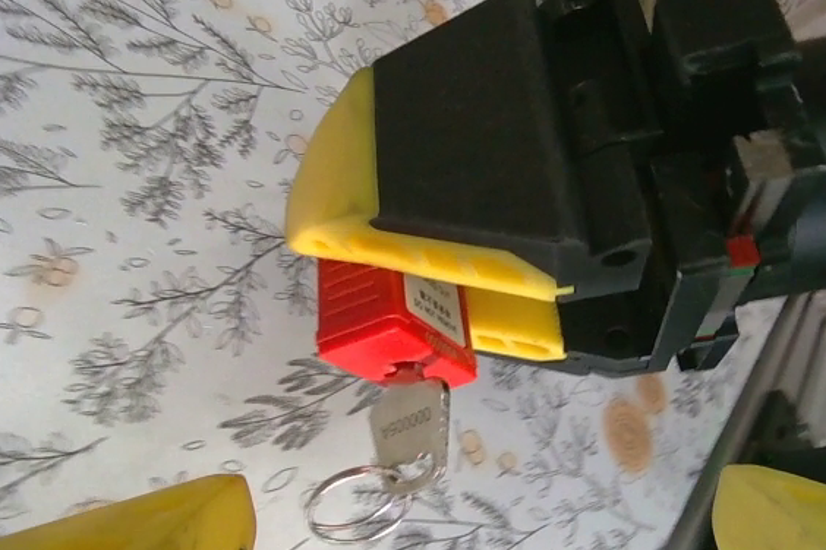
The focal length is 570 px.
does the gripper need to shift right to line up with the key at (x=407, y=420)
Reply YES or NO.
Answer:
NO.
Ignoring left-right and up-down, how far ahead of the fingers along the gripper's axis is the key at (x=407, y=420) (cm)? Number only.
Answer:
3
